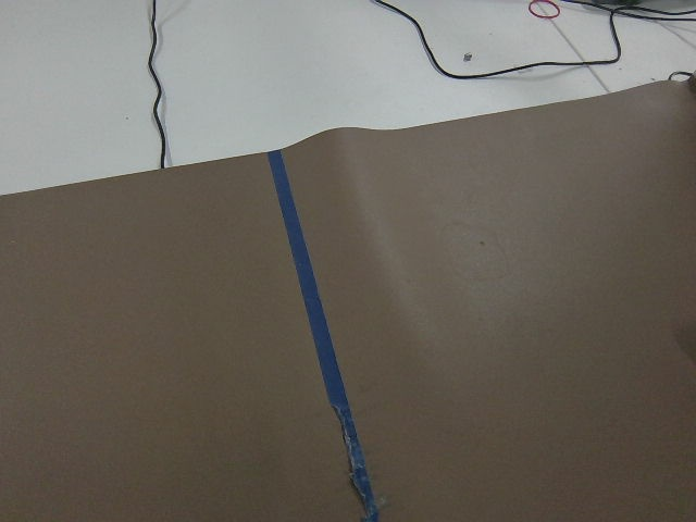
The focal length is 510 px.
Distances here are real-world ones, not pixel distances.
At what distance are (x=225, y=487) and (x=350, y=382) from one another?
0.279 feet

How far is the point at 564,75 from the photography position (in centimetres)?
60.8

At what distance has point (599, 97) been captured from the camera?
1.392 feet

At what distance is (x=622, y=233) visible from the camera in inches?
13.83

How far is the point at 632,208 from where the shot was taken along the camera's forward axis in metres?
0.36

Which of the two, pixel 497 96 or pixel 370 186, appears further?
pixel 497 96

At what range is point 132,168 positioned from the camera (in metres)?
0.51

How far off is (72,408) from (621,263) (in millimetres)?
349

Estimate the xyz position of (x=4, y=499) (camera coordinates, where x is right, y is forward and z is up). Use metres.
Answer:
(-0.172, 0.252, -0.118)

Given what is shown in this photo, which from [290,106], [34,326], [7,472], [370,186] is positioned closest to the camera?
[7,472]

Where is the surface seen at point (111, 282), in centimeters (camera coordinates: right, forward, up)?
(-15.0, 31.9, -1.2)

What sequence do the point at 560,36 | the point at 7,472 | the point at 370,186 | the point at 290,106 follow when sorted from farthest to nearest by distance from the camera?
the point at 560,36 > the point at 290,106 > the point at 370,186 > the point at 7,472

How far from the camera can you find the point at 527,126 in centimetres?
40.4

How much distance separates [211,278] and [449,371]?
0.518ft

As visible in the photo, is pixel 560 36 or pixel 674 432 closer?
pixel 674 432

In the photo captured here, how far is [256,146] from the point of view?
0.53 m

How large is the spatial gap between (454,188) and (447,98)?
0.826ft

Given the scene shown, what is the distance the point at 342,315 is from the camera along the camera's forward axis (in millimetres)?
311

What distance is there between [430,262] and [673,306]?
0.513ft

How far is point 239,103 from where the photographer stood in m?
0.56

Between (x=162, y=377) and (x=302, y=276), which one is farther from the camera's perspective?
(x=302, y=276)

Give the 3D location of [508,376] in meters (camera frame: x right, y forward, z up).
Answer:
(0.093, 0.293, -0.066)

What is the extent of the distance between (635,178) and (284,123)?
1.123ft
